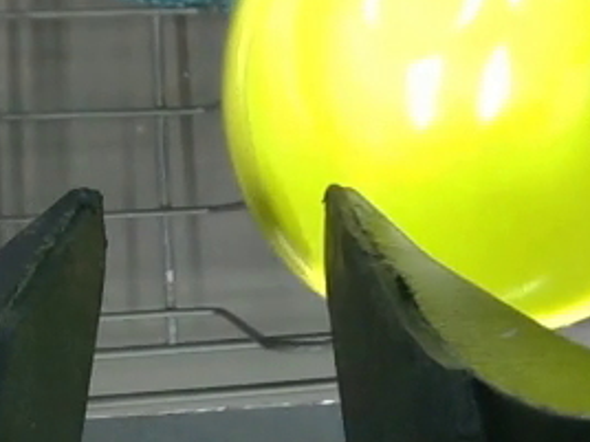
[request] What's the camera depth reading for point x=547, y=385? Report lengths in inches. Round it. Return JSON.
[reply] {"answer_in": 3}
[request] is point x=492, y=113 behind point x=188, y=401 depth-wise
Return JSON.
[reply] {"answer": false}
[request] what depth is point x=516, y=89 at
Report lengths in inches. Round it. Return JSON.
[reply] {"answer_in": 7}
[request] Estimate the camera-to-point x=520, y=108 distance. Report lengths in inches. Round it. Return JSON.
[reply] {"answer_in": 7}
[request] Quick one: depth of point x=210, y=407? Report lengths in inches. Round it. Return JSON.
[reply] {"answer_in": 11}
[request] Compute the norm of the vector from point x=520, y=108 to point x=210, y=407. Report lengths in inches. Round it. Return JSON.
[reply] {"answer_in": 6}
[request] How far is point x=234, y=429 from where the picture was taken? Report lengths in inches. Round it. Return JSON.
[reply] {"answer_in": 11}
